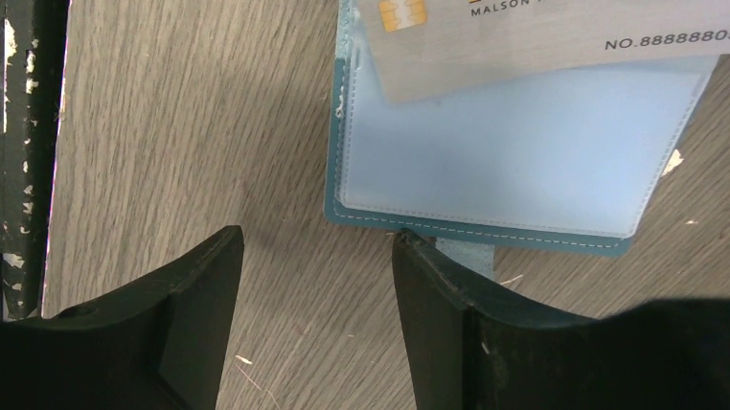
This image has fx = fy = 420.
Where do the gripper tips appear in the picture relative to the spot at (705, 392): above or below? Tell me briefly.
In the picture, the gripper tips are above the spot at (705, 392).

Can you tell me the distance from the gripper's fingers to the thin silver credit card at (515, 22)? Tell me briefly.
About 91 millimetres from the thin silver credit card at (515, 22).

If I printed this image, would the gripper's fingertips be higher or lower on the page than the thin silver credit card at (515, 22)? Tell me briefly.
The gripper's fingertips are lower in the image.

